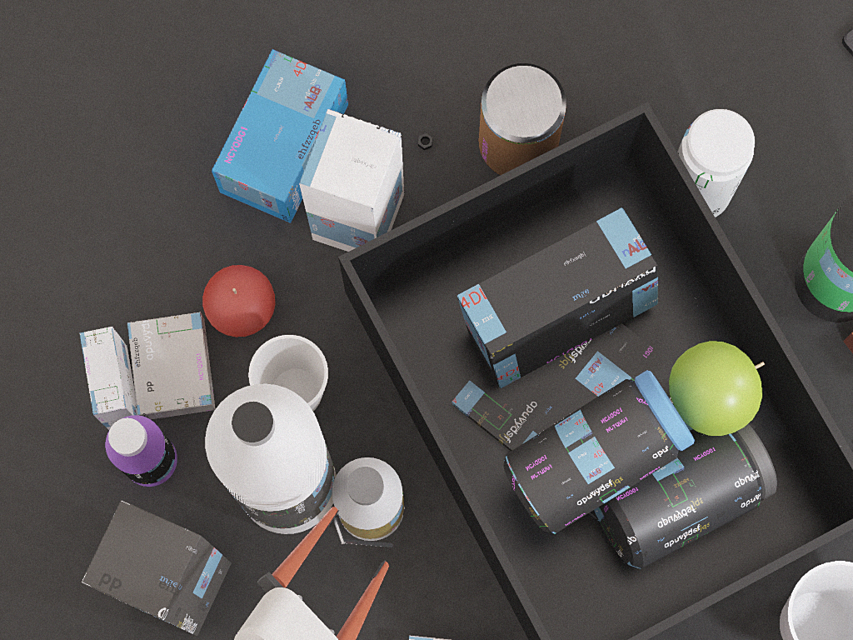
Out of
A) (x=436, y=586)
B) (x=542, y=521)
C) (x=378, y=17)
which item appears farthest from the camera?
(x=378, y=17)

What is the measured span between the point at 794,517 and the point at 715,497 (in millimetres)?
124

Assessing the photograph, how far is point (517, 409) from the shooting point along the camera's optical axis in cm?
157.4

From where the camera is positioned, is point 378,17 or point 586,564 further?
point 378,17

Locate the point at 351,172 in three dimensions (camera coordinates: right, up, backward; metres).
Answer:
(-0.062, 0.122, -1.464)

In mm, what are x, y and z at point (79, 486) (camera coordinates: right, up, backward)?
(-309, -148, -1573)

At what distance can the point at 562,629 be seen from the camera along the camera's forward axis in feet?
5.047

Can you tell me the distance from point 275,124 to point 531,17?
0.277 meters

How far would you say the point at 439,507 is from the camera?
5.140ft

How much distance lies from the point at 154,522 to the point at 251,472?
0.100 meters

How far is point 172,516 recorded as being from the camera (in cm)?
156.6

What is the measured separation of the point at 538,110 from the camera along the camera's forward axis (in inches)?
60.53

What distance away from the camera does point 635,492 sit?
1.467m

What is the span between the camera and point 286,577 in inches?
49.92

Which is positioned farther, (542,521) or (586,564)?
(586,564)

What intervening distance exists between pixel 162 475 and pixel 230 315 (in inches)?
5.99

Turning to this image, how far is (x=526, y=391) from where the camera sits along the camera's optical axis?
1.578 metres
